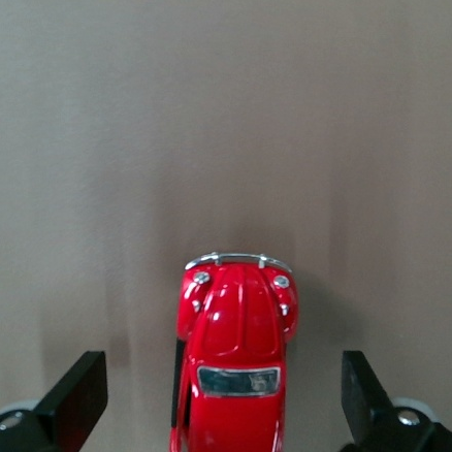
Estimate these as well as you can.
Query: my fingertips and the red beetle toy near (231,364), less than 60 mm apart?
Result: Yes.
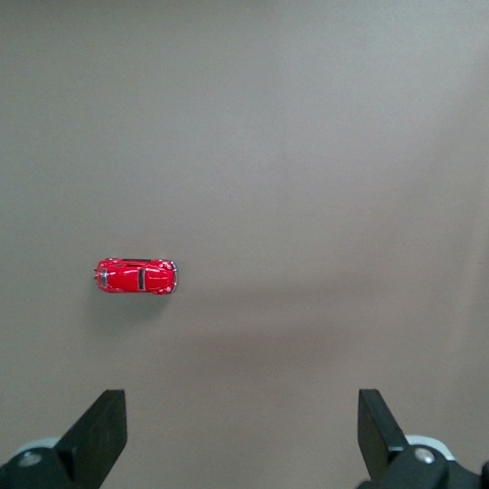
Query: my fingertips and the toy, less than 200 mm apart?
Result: No.
